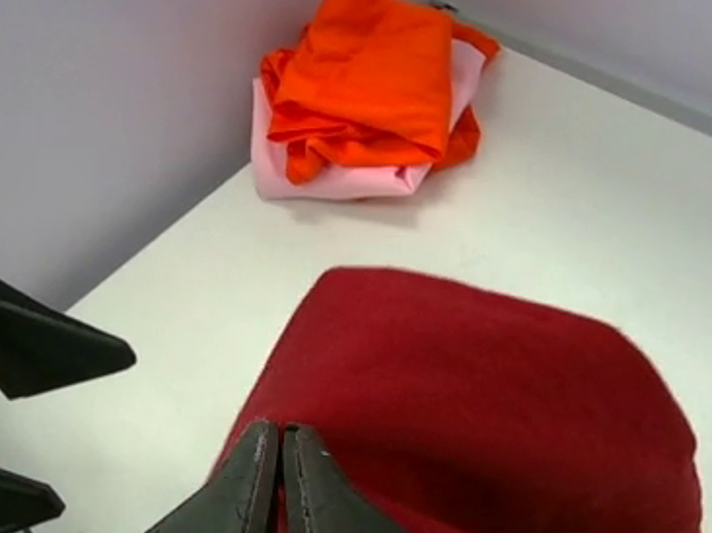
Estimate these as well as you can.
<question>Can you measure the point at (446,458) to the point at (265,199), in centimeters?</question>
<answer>66.8 cm</answer>
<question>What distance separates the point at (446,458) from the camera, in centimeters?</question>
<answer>17.9 cm</answer>
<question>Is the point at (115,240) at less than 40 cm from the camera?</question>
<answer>No</answer>
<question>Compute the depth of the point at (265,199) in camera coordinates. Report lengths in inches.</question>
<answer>32.6 in</answer>
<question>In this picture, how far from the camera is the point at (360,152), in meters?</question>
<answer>0.753 m</answer>
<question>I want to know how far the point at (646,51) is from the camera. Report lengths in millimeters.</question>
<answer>802 mm</answer>
